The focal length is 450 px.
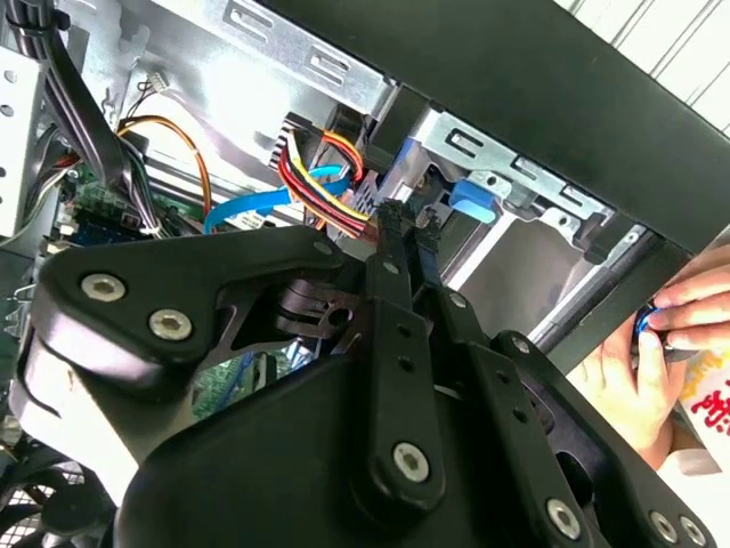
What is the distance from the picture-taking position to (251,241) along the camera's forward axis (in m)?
0.10

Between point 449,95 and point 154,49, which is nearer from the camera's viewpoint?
point 449,95

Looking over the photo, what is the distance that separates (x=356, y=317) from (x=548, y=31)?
92mm

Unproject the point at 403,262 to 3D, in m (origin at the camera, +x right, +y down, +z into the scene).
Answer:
(0.012, -0.003, 0.130)

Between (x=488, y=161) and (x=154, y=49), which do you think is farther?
(x=154, y=49)

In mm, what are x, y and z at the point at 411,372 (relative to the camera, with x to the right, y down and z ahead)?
(9, 18, 82)

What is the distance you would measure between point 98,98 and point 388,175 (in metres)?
0.15

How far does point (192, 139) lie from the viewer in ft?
0.90

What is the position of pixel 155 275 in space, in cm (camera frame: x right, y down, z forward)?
(-3.6, 0.1, 7.7)

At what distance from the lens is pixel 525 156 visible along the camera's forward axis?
0.466ft

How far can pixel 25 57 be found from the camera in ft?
0.39

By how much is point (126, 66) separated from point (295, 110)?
10.4cm

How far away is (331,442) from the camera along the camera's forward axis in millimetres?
70

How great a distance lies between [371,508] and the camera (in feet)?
0.20

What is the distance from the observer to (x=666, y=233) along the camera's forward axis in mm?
161

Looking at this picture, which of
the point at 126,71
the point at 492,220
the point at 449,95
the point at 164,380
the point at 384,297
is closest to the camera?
the point at 164,380

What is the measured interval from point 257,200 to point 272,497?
15.7cm

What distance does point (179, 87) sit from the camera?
27.4 cm

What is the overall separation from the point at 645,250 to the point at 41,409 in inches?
7.29

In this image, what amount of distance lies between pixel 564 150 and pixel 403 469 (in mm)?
116

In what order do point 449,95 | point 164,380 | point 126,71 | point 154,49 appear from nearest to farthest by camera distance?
1. point 164,380
2. point 449,95
3. point 126,71
4. point 154,49

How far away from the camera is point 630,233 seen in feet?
0.54
